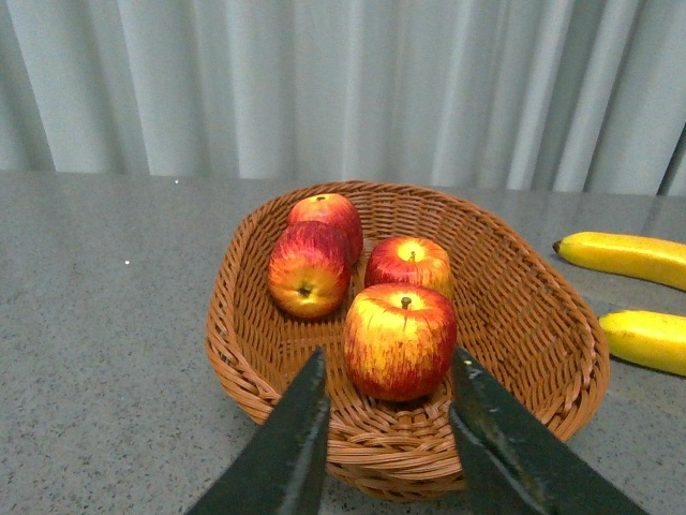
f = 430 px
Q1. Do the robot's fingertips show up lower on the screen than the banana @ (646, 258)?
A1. yes

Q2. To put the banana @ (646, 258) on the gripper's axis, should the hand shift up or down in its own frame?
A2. down

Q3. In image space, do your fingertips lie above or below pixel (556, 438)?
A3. above

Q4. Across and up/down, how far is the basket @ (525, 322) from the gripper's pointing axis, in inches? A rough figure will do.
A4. 5 inches right; 5 inches down

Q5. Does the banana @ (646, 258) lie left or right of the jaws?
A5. right

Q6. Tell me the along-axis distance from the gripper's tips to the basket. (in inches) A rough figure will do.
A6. approx. 7 inches

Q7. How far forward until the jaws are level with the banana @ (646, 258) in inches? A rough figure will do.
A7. approx. 11 inches

